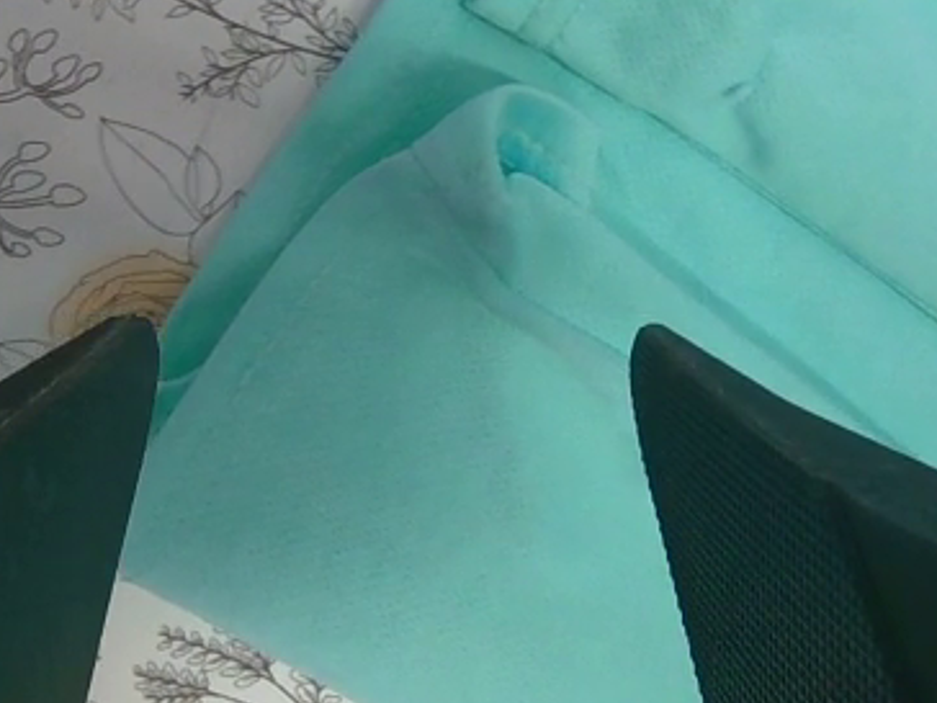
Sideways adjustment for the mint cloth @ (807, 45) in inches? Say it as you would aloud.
right three inches

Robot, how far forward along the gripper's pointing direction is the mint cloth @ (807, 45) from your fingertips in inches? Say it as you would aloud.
three inches

